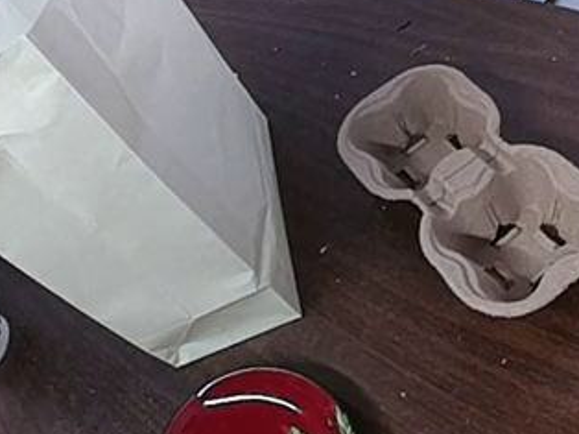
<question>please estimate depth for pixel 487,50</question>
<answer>489 millimetres</answer>
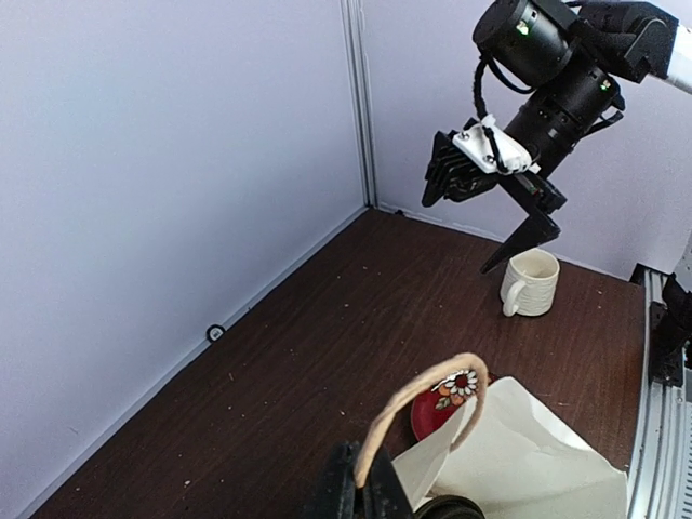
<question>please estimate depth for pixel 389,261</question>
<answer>766 millimetres</answer>
